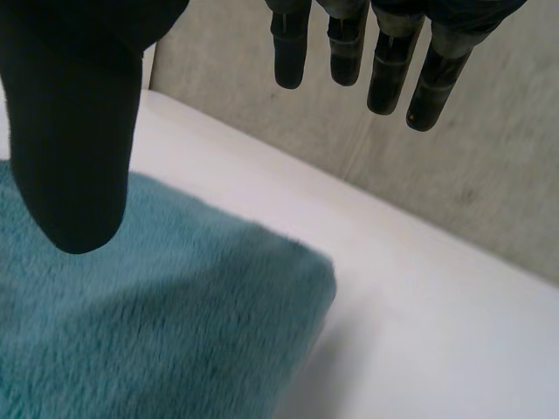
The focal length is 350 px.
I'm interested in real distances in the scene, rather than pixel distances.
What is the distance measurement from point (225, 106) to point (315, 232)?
45.1cm

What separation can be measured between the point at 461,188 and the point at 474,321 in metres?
0.257

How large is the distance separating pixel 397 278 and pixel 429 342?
0.095 metres

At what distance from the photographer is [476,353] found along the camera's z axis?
34.9 centimetres

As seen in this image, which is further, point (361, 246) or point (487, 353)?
point (361, 246)

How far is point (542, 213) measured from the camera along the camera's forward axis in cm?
52.0

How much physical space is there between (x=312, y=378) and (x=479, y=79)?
0.510 m

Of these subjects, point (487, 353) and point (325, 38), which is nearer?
point (487, 353)

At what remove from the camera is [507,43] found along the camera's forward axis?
50.4 cm

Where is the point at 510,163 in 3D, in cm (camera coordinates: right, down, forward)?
(36.4, -6.7, 53.0)

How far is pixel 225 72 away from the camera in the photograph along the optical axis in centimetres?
77.3

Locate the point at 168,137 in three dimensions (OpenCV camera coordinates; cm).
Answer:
(-18.9, -12.1, 60.1)

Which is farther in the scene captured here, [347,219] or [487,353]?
[347,219]

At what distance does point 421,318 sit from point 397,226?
0.210 metres

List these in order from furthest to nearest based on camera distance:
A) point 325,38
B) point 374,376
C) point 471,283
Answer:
point 325,38 > point 471,283 > point 374,376

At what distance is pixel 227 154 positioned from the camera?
2.039 ft

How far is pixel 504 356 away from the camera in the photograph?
0.357 metres

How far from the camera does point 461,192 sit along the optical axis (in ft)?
1.881

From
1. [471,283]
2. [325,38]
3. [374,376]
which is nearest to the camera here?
[374,376]

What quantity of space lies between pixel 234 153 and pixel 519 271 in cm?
51.3

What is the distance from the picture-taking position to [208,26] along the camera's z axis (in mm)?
773

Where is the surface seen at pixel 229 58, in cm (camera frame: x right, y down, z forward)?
(-10.5, -33.0, 76.1)

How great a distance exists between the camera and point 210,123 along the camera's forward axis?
76.0 centimetres
